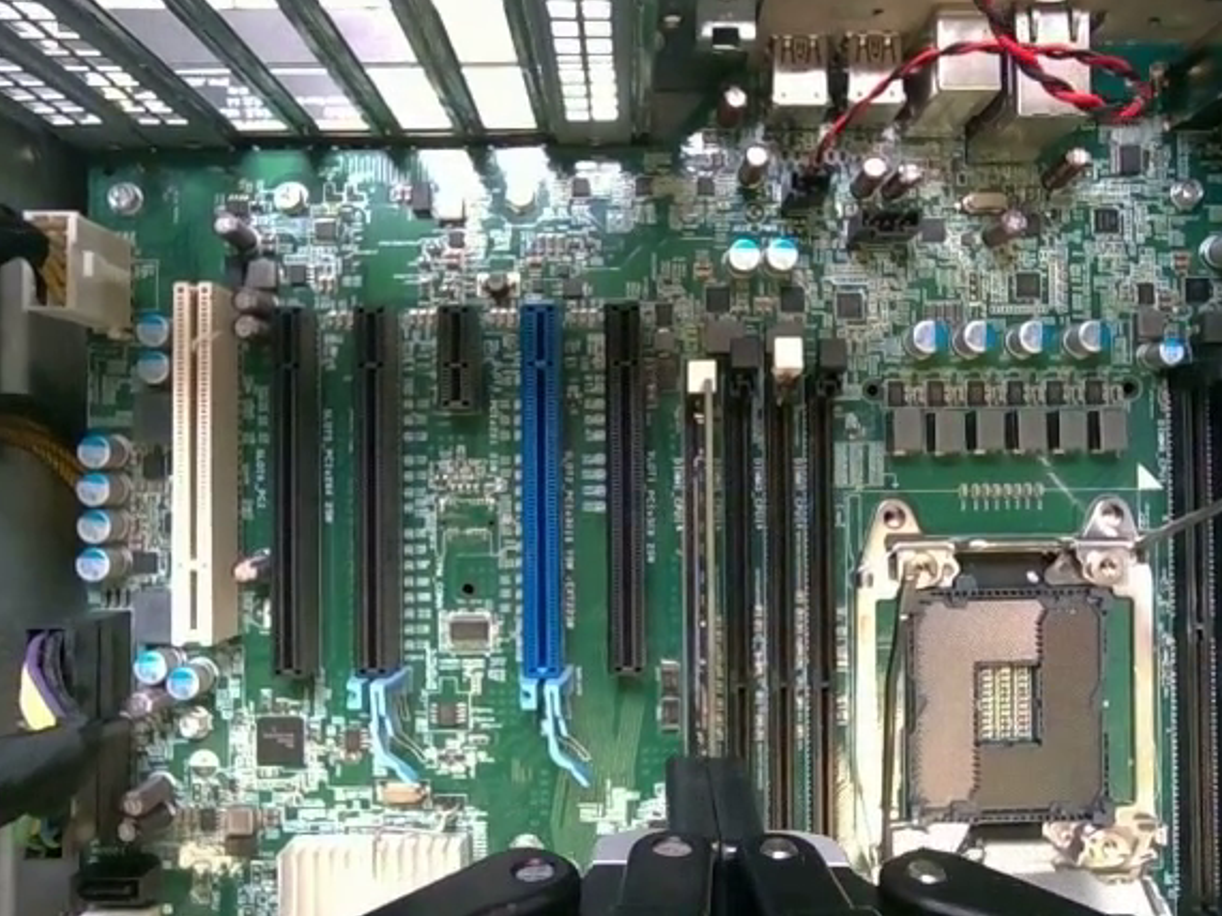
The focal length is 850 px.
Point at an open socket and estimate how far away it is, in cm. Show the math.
Location: (1011, 694)
Opposite edges: (853, 668), (1154, 688)
Apparent size = √((1154 - 853)² + (688 - 668)²) = 302 px
Physical size ≈ 7.8 cm
Distance from the camera = focal length × physical size / apparent size = 850 × 7.8 / 302 = 22.0 cm
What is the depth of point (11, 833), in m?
0.193
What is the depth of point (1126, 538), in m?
0.214
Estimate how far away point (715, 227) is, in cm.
21.5
